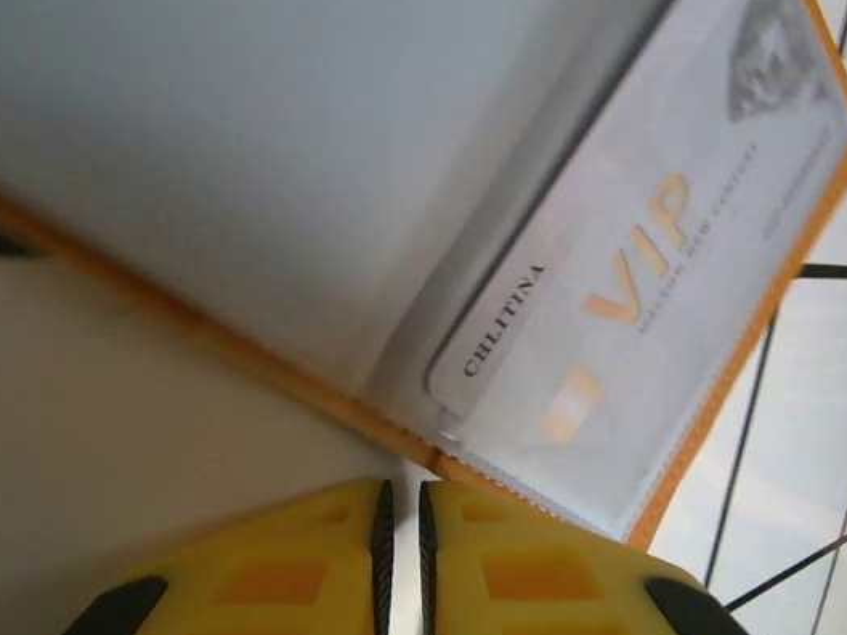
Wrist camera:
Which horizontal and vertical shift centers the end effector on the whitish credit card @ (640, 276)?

1.5 inches to the right, 1.0 inches up.

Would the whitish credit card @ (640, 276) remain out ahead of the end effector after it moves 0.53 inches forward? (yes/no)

Yes.

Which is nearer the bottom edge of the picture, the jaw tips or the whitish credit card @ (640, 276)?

The jaw tips.

